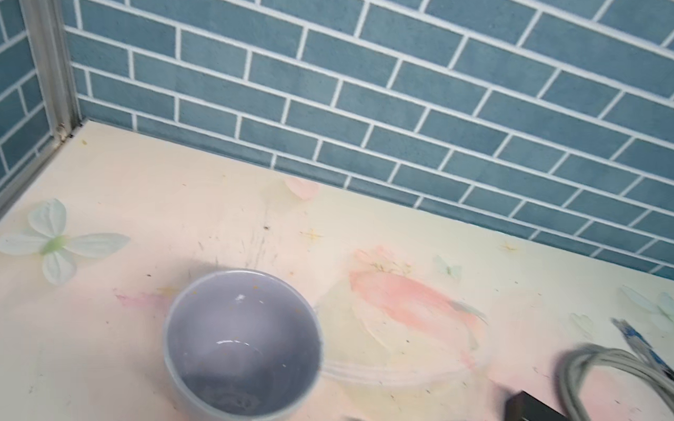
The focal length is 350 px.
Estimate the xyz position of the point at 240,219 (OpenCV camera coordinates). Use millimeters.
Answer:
(-125, 13, 441)

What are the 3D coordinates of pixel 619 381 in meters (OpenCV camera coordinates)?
(0.342, 0.201, 0.472)

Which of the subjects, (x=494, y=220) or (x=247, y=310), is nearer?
(x=247, y=310)

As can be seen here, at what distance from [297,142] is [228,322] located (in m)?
0.34

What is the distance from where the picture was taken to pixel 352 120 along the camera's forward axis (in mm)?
554

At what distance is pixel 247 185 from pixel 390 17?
25.7 cm

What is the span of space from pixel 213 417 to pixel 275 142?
0.43 meters

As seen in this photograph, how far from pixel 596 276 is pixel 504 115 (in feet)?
0.97

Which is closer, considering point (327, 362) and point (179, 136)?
point (327, 362)

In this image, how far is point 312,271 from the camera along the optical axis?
0.42 m

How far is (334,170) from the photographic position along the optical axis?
0.60 m

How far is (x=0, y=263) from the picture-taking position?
28.2 centimetres

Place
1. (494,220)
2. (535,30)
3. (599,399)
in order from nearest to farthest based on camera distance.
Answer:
(599,399)
(535,30)
(494,220)

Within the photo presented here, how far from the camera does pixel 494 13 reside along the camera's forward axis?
493mm

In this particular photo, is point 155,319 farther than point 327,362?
No

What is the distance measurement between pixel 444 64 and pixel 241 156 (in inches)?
12.01

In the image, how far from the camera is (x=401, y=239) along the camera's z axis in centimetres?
52.6

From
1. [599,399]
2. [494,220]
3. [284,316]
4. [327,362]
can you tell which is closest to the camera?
[284,316]

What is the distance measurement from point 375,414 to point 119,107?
20.76 inches

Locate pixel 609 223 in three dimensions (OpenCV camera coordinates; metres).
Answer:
(0.441, 0.031, 0.680)

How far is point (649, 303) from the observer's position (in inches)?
24.93

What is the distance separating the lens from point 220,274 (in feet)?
0.87

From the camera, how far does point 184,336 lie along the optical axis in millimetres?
245
